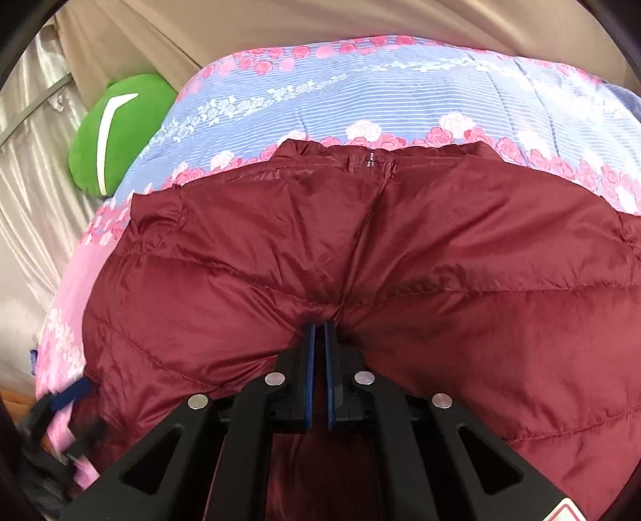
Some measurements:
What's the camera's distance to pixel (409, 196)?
Its depth is about 12.2 centimetres.
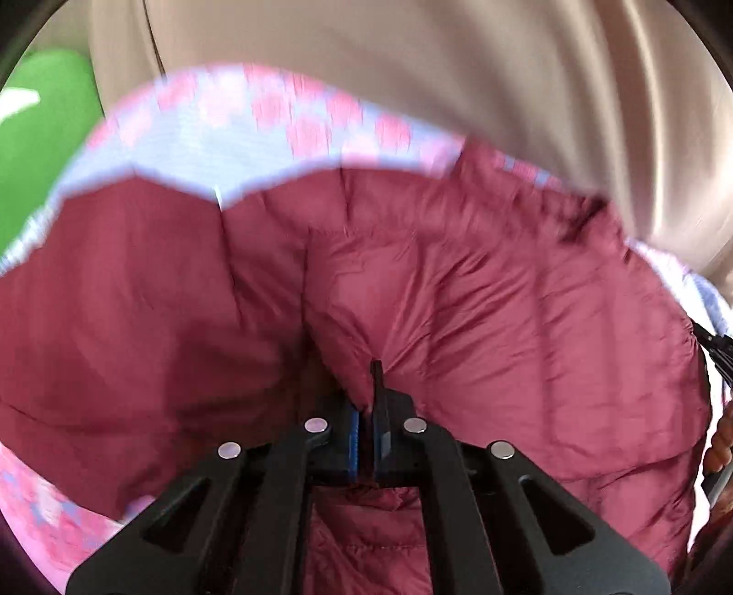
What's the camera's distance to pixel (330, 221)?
Its depth is about 13.9 centimetres.
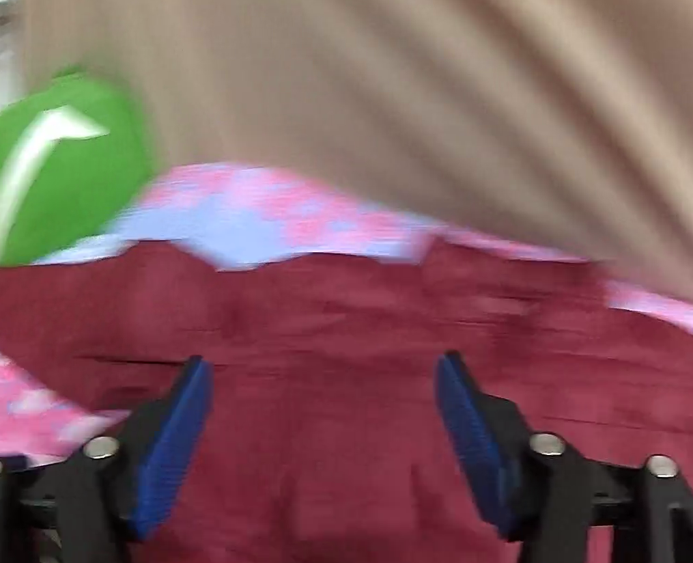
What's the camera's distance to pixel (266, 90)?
Its depth is about 39.0 centimetres.
